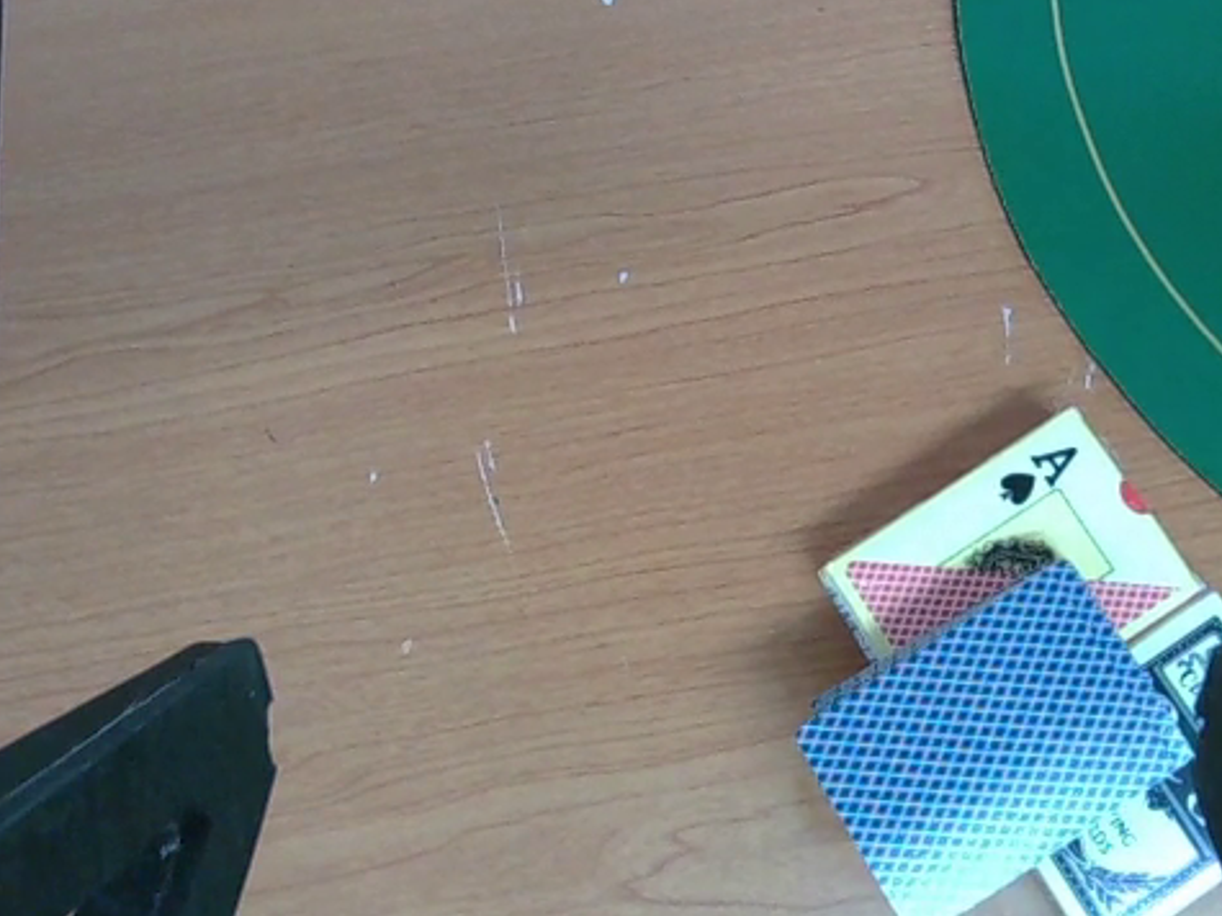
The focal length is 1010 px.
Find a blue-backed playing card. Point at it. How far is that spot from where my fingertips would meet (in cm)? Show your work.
Where the fingertips would meet: at (733, 702), depth ≈ 9.5 cm
Blue-backed playing card: at (968, 757), depth ≈ 26.9 cm
Forward = object depth - fingertip depth = 26.9 - 9.5 = 17.4 cm
Right of the fingertips ≈ 6.5 cm
Down from the fingertips ≈ 7.8 cm
Straight-line distance = √(forward² + right² + down²) = √(17.4² + 6.5² + 7.8²) = 20.1 cm
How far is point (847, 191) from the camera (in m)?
0.35
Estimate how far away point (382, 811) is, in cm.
30.2
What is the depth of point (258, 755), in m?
0.09
